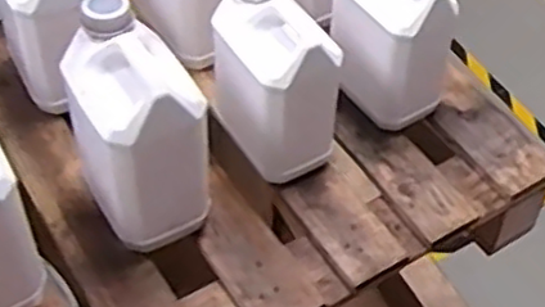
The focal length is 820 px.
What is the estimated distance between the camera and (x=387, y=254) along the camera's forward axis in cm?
99.2

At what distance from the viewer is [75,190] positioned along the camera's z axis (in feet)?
3.37

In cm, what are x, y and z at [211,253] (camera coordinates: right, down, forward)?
(-7.0, 11.7, 98.4)

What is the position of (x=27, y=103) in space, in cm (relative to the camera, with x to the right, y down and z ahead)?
(-32.0, -6.7, 112.0)

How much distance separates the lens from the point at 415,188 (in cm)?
104.4

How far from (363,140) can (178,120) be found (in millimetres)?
353

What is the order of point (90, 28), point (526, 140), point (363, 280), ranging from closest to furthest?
point (90, 28) → point (363, 280) → point (526, 140)

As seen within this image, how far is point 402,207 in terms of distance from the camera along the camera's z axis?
102.7 centimetres

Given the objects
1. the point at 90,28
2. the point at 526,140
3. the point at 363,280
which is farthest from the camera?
the point at 526,140

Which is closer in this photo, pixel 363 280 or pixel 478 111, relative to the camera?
pixel 363 280

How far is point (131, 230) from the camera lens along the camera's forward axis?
36.93 inches

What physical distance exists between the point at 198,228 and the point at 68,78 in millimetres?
235

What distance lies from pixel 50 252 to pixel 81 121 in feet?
0.55

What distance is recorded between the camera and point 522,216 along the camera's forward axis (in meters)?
1.11

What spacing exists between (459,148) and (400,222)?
0.15m

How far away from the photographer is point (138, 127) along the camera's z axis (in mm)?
801

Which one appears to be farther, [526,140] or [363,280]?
[526,140]

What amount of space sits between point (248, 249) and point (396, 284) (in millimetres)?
648

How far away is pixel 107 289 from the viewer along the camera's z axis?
0.94 meters

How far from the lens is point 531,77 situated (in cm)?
236.5

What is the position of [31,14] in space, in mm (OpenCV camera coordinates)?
(-279, -163, 985)

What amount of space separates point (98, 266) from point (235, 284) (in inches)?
6.24
